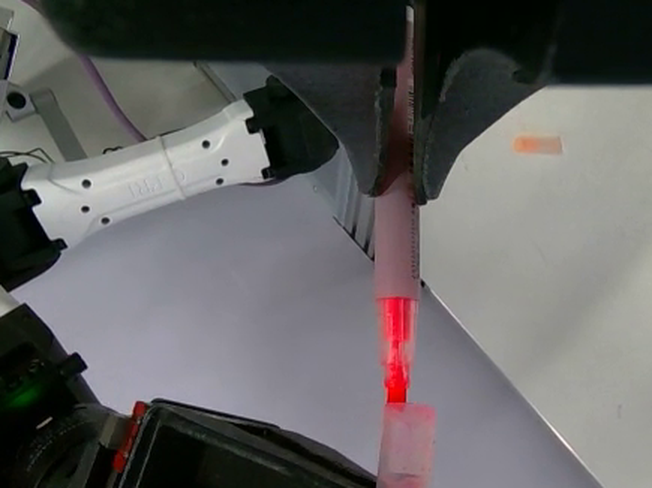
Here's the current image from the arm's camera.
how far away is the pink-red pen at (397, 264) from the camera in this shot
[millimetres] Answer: Around 136 mm.
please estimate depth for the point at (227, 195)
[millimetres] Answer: Around 859 mm.
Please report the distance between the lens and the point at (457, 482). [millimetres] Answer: Around 654 mm.
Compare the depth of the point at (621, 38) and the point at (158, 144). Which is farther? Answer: The point at (158, 144).
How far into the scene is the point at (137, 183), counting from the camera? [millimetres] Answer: Around 502 mm.
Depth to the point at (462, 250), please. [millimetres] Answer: Around 619 mm.
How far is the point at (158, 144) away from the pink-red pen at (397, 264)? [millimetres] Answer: Around 412 mm.
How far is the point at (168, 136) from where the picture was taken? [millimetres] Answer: Around 510 mm.
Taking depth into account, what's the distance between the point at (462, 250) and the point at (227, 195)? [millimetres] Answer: Around 382 mm.
